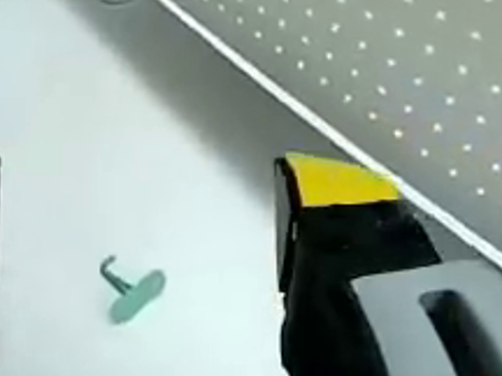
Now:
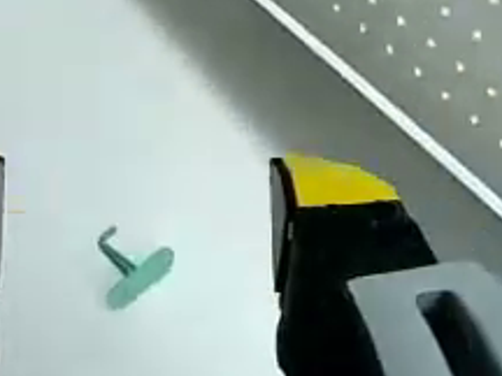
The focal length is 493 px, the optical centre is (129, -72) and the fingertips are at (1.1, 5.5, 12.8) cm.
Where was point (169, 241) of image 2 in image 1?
[161, 265]
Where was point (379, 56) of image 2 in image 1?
[341, 103]
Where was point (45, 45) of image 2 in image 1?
[45, 105]
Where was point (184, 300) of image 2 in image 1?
[178, 317]
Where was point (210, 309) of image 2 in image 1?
[202, 325]
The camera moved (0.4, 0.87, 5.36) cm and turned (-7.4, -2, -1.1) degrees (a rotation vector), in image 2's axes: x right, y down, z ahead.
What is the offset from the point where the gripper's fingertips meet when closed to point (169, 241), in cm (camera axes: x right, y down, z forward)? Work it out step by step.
Match in image 1: (161, 265)
Lens distortion: too large to triangulate
Depth ≈ 23.7 cm
Right of the camera ≈ 2.3 cm
Down from the camera ≈ 17.7 cm
Offset = (right, down, depth) - fingertips = (2.3, 17.7, 23.7) - (1.1, 5.5, 12.8) = (1.2, 12.2, 10.9) cm
Would closing now pinch that exact spot? no
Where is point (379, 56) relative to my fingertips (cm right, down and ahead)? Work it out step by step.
Match in image 1: (341, 103)
Lens distortion: too large to triangulate
Depth ≈ 29.1 cm
Right of the camera ≈ 16.8 cm
Down from the camera ≈ 8.6 cm
Offset = (right, down, depth) - fingertips = (16.8, 8.6, 29.1) - (1.1, 5.5, 12.8) = (15.7, 3.1, 16.3) cm
Would closing now pinch that exact spot? no
